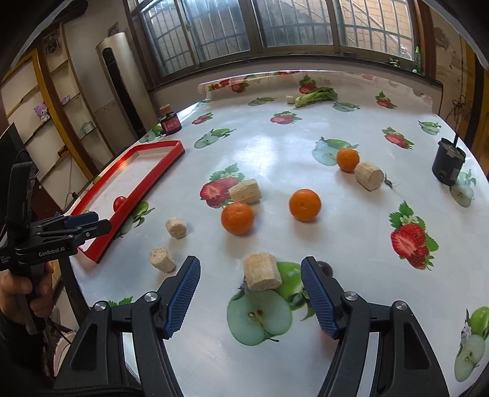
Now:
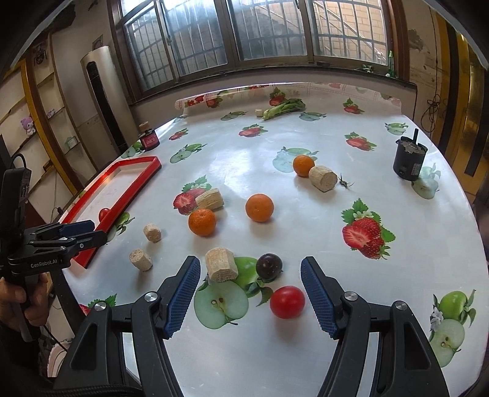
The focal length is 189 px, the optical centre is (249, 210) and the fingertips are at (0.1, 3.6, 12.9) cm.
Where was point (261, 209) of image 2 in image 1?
[309, 207]
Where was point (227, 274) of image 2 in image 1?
[270, 283]
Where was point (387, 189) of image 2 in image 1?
[428, 193]
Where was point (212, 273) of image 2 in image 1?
[253, 283]
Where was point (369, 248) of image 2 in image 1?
[416, 257]
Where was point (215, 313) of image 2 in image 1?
[252, 328]
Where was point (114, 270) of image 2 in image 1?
[129, 269]
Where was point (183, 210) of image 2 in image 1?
[212, 202]
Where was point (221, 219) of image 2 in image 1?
[258, 215]
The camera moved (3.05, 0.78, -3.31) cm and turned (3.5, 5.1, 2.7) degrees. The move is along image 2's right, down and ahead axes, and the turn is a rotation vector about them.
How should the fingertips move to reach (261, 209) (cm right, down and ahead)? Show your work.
Same point in image 1: (309, 207)
Lens distortion: small
Corrected for the turn = (309, 207) rotated by (-3.5, -5.1, -2.7) degrees = (291, 216)
Shift in x = 291 − 261 = 30 px
Pixels from centre = 291 − 249 = 42 px
Depth = (focal length × move right − pixels from centre × move ahead) ÷ shift = (189 × 3.05 − 42 × (-3.31)) ÷ 30 = (576.45 − (-139.02)) ÷ 30 = 715.47 ÷ 30 = 23.8 cm
Right of the camera = (x − centre x) × depth ÷ focal length = (261 − 249) × 23.8 ÷ 189 = 1.5 cm
Down from the camera = (y − centre y) × depth ÷ focal length = (209 − 210) × 23.8 ÷ 189 = -0.1 cm
Offset = (right, down, depth) − fingertips = (1.5, -0.1, 23.8) − (0.1, 3.6, 12.9) = (1.4, -3.7, 10.9) cm
Between the fingers? no
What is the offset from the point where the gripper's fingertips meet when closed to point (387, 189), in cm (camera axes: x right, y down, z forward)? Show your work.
Same point in image 1: (428, 193)
Lens distortion: too large to triangulate
Depth ≈ 24.3 cm
Right of the camera ≈ 22.2 cm
Down from the camera ≈ -3.3 cm
Offset = (right, down, depth) − fingertips = (22.2, -3.3, 24.3) − (0.1, 3.6, 12.9) = (22.1, -6.9, 11.4) cm
Between the fingers? no
